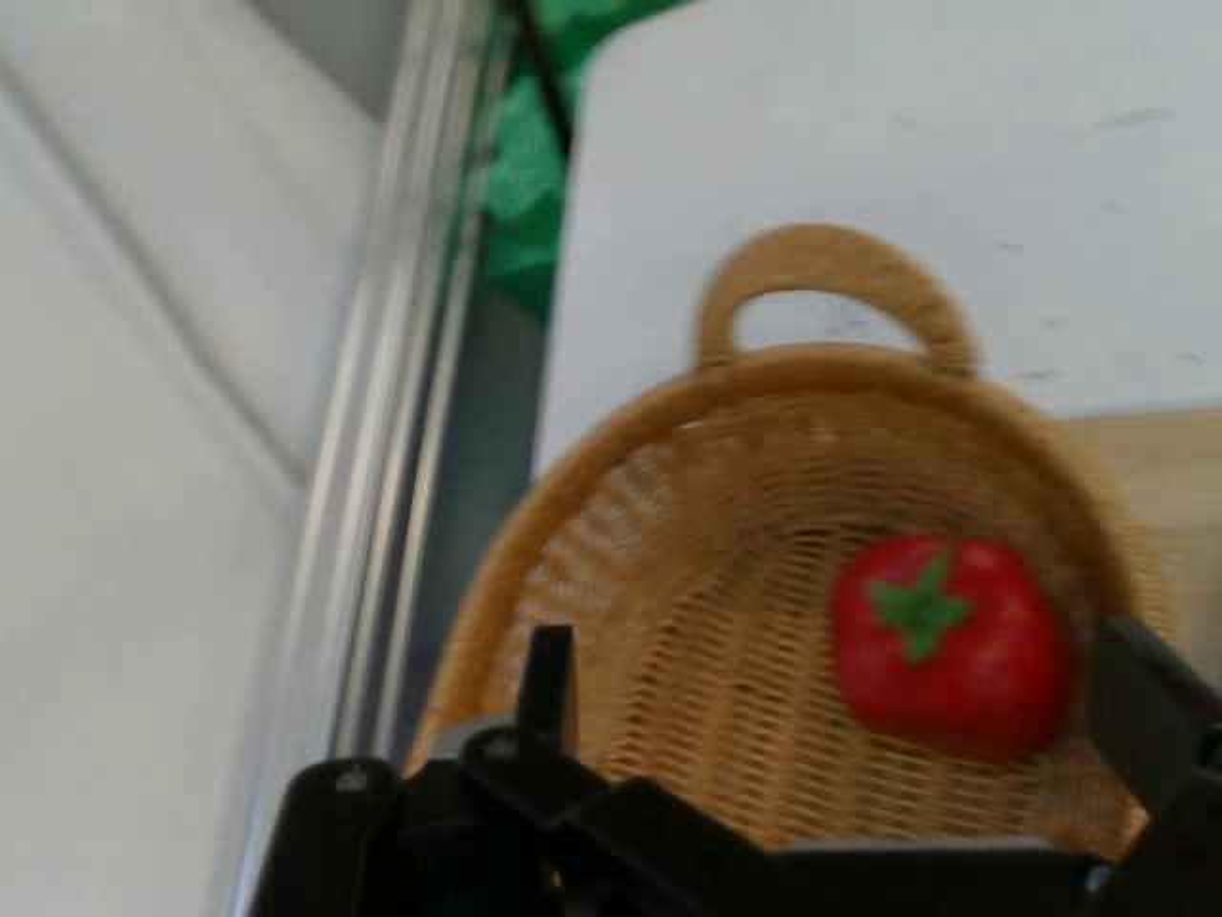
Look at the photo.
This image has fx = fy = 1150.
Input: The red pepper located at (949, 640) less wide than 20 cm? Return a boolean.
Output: true
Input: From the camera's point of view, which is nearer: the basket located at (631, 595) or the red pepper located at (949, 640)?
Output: Looks like the red pepper.
